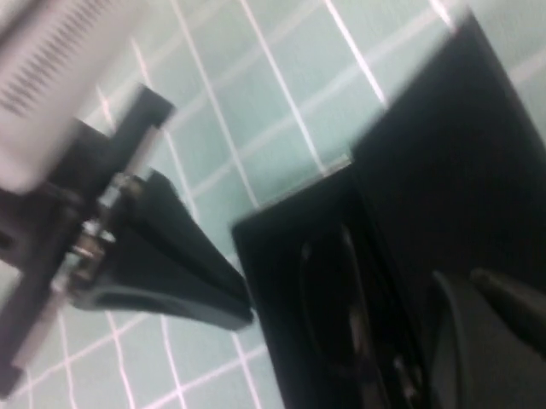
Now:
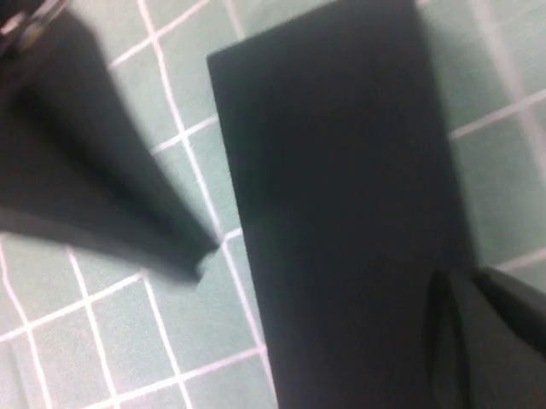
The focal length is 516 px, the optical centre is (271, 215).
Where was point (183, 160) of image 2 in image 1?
hidden
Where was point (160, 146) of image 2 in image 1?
hidden
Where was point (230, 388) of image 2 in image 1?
out of view
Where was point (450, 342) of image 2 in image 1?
on the gripper
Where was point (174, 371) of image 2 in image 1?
out of view
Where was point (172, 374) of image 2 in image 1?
out of view
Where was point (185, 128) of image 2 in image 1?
hidden
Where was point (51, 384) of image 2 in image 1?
out of view
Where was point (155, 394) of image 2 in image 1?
out of view
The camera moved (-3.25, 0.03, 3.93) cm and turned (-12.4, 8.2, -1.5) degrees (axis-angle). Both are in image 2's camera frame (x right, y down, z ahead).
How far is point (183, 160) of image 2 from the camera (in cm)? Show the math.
Match in image 1: hidden, so can't triangulate
Estimated depth ~ 25.9 cm
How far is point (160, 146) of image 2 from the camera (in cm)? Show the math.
Match in image 1: hidden, so can't triangulate
Estimated depth ~ 26.4 cm
